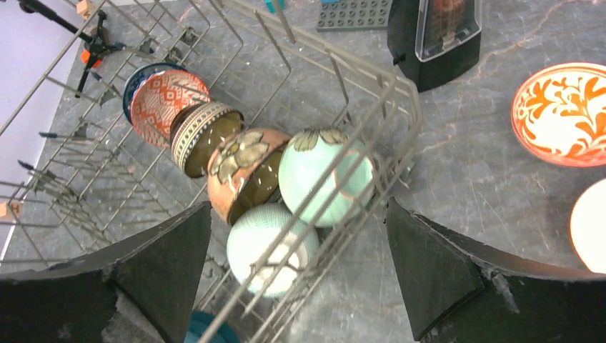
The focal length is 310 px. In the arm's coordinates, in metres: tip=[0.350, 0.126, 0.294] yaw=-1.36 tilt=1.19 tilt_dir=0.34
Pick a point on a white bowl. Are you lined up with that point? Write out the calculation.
White bowl: at (593, 225)
Going straight down, the gripper lands at: (367, 242)
Gap right in the picture ≈ 0.221 m
Gap up in the picture ≈ 0.008 m
Picture right, in the arm's axes = (cos(yaw), sin(yaw)) = (cos(-1.36), sin(-1.36)) = (0.209, -0.978)
Picture up, in the arm's axes = (-sin(yaw), cos(yaw)) = (0.978, 0.209)
Move = gap right × picture right + gap up × picture up = 0.221 × (0.209, -0.978) + 0.008 × (0.978, 0.209) = (0.054, -0.214) m
New position = tip + move = (0.350, 0.126) + (0.054, -0.214) = (0.404, -0.088) m
Distance to move = √(0.054² + (-0.214)²) = 0.221 m
Lined up (within 0.02 m)? 0.221 ≥ 0.02, so no
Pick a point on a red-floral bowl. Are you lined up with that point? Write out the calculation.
Red-floral bowl: at (561, 114)
Going straight down, the gripper lands at: (367, 242)
Gap right in the picture ≈ 0.234 m
Gap up in the picture ≈ 0.139 m
Picture right, in the arm's axes = (cos(yaw), sin(yaw)) = (cos(-1.36), sin(-1.36)) = (0.209, -0.978)
Picture up, in the arm's axes = (-sin(yaw), cos(yaw)) = (0.978, 0.209)
Move = gap right × picture right + gap up × picture up = 0.234 × (0.209, -0.978) + 0.139 × (0.978, 0.209) = (0.185, -0.200) m
New position = tip + move = (0.350, 0.126) + (0.185, -0.200) = (0.535, -0.074) m
Distance to move = √(0.185² + (-0.200)²) = 0.272 m
Lined up (within 0.02 m)? 0.272 ≥ 0.02, so no
